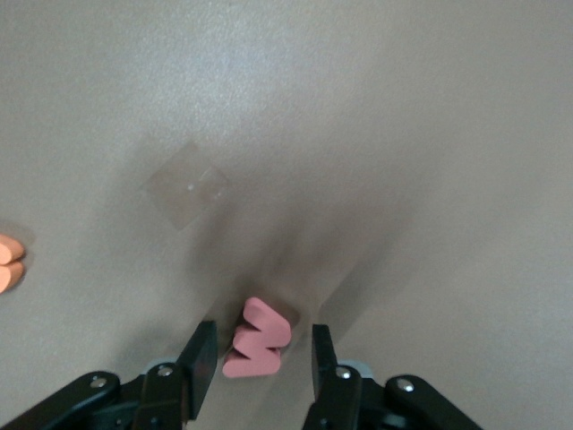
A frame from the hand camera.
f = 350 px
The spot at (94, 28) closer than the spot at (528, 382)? yep
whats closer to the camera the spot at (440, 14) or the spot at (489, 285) the spot at (440, 14)
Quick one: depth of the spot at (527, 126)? 15.2 cm
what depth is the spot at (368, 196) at 15.1 cm
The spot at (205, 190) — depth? 14.3 cm
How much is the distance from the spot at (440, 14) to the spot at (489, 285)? 12.3 cm
